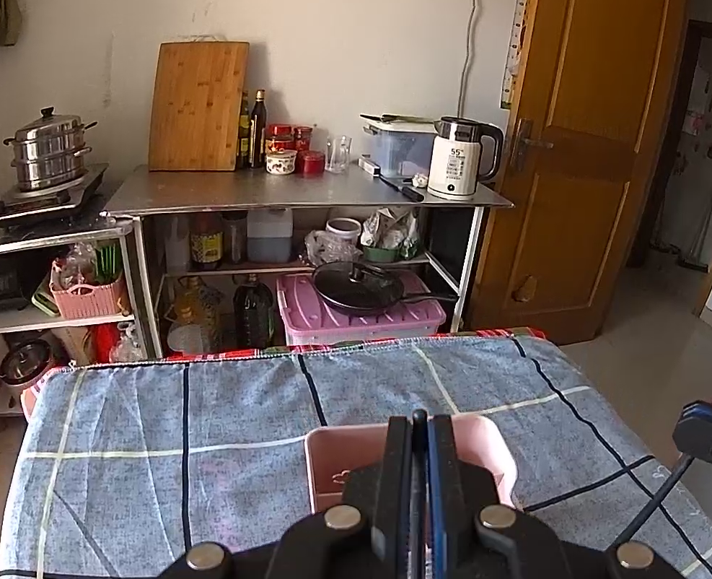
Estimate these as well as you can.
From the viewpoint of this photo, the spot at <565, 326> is 1.87 m away.
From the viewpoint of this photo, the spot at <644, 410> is 1.53 m away.
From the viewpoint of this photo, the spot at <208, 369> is 0.56 m away.
